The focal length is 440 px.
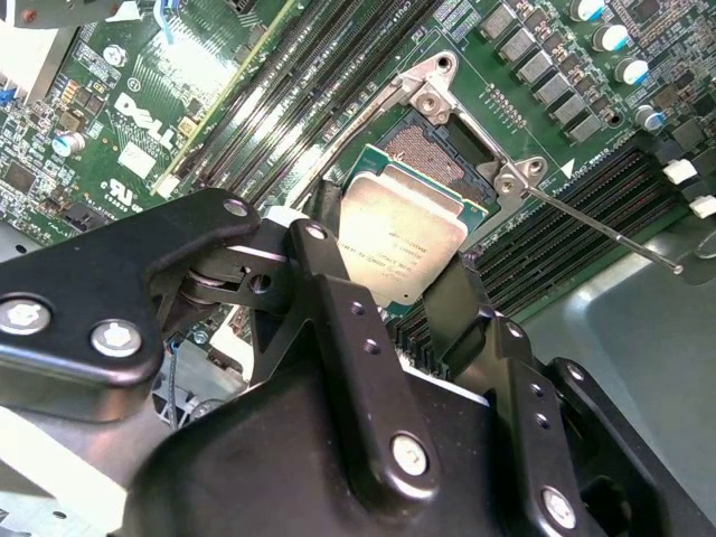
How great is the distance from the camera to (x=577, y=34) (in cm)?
15.3

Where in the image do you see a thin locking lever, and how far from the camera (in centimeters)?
[604,228], 13.9 centimeters

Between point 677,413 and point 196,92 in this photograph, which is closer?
point 677,413

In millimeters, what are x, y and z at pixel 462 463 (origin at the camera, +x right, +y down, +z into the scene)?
(17, 33, 73)

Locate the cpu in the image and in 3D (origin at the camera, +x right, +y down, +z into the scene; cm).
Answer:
(398, 237), at (1.4, -0.9, 14.4)

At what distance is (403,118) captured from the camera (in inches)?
6.66

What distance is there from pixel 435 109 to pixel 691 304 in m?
0.123

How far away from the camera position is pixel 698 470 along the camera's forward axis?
0.133m

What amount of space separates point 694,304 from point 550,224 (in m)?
0.060

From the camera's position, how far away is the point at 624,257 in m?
0.201

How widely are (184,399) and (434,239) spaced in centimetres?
22.3

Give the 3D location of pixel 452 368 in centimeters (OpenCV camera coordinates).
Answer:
(2.7, 2.9, 12.6)

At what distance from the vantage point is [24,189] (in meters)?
0.200

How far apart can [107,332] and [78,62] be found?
158mm

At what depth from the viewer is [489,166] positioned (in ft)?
0.586

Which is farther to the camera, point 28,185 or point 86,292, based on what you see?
point 28,185

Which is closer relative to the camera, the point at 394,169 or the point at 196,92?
the point at 394,169

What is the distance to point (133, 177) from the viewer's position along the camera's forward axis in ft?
0.635

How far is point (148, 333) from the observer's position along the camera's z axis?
0.209 ft
